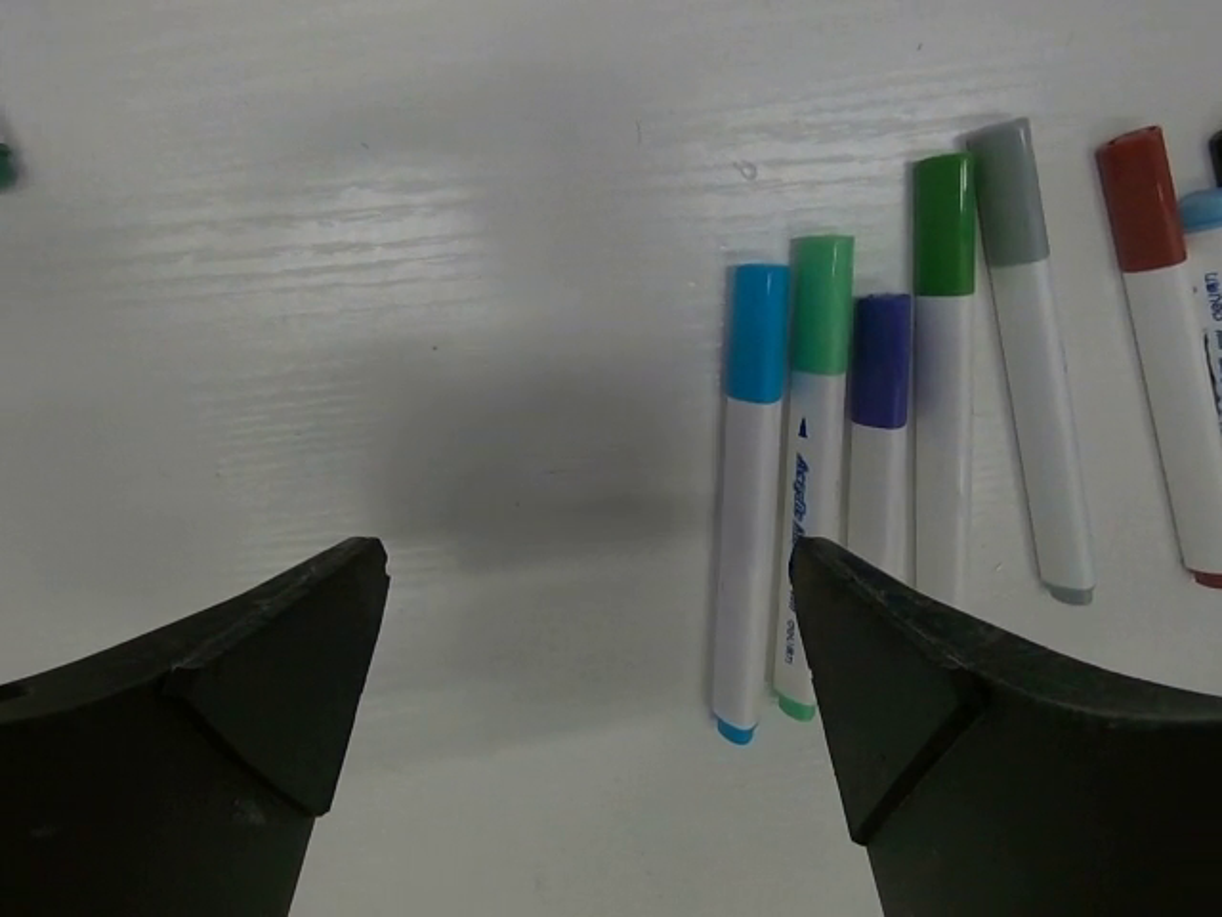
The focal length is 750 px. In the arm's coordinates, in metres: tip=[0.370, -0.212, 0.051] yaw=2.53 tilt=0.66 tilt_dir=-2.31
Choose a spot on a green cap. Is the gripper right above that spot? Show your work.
Green cap: at (944, 190)
Spot straight below the gripper: (578, 504)
Offset right in the image ≈ 0.082 m
Offset up in the image ≈ 0.072 m
Image right, in the arm's axes = (cos(yaw), sin(yaw)) = (cos(2.53), sin(2.53)) = (-0.819, 0.574)
Image up, in the arm's axes = (-sin(yaw), cos(yaw)) = (-0.574, -0.819)
Move = offset right × image right + offset up × image up = 0.082 × (-0.819, 0.574) + 0.072 × (-0.574, -0.819) = (-0.108, -0.012) m
Goal = tip + move = (0.370, -0.212) + (-0.108, -0.012) = (0.262, -0.224) m
Distance to move = √((-0.108)² + (-0.012)²) = 0.109 m
Lined up (within 0.02 m)? 0.109 ≥ 0.02, so no
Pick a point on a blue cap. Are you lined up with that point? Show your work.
Blue cap: at (881, 371)
Spot straight below the gripper: (578, 504)
Offset right in the image ≈ 0.070 m
Offset up in the image ≈ 0.032 m
Image right, in the arm's axes = (cos(yaw), sin(yaw)) = (cos(2.53), sin(2.53)) = (-0.819, 0.574)
Image up, in the arm's axes = (-sin(yaw), cos(yaw)) = (-0.574, -0.819)
Move = offset right × image right + offset up × image up = 0.070 × (-0.819, 0.574) + 0.032 × (-0.574, -0.819) = (-0.076, 0.014) m
Goal = tip + move = (0.370, -0.212) + (-0.076, 0.014) = (0.294, -0.198) m
Distance to move = √((-0.076)² + 0.014²) = 0.077 m
Lined up (within 0.02 m)? 0.077 ≥ 0.02, so no
